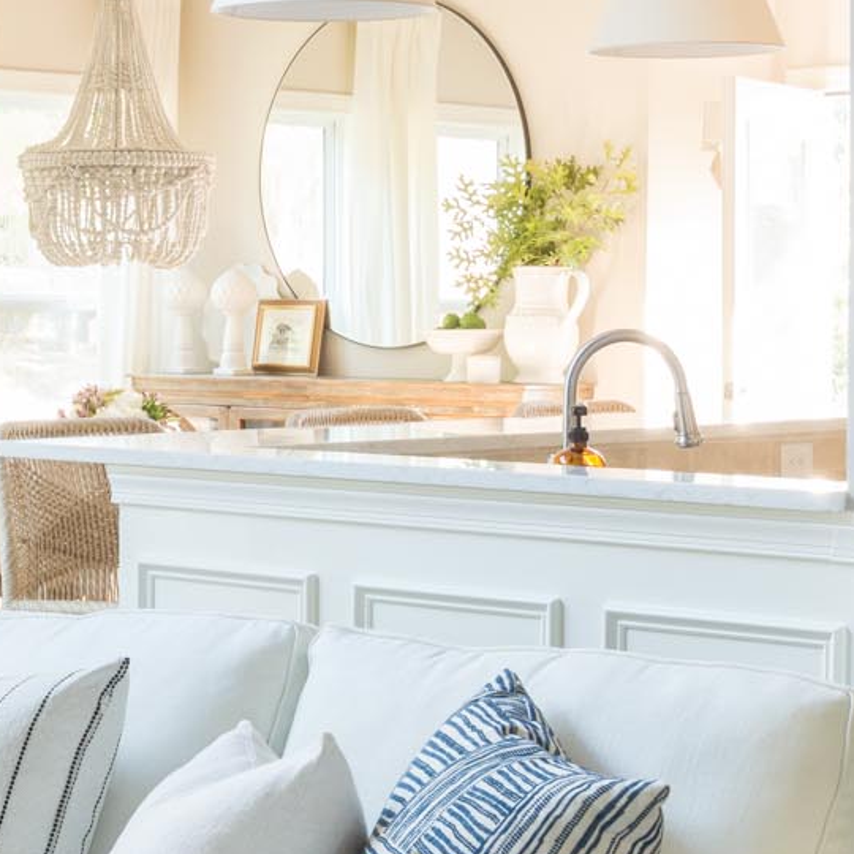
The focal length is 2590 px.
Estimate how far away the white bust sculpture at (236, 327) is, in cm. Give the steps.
Edges: (237, 265), (224, 376)
True size ≈ 38.6 cm
Size in pixels = √((237 - 224)² + (376 - 265)²) = 112 px
Depth = focal length × true size / size in pixels = 2590 × 38.6 / 112 = 892.6 cm
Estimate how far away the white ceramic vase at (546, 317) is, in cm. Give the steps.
Edges: (554, 266), (533, 383)
True size ≈ 37.0 cm
Size in pixels = √((554 - 533)² + (383 - 266)²) = 119 px
Depth = focal length × true size / size in pixels = 2590 × 37.0 / 119 = 805.3 cm
